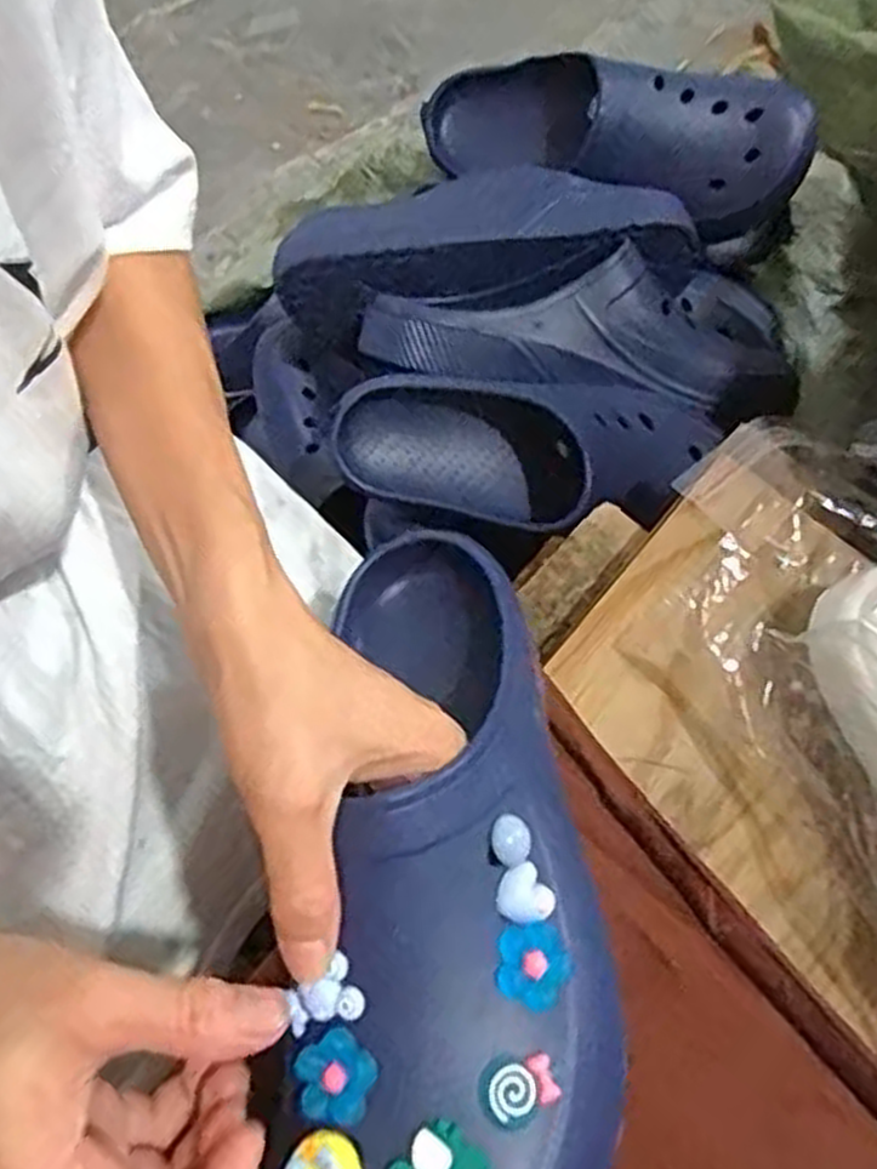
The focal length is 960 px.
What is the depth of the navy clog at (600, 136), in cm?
72.2
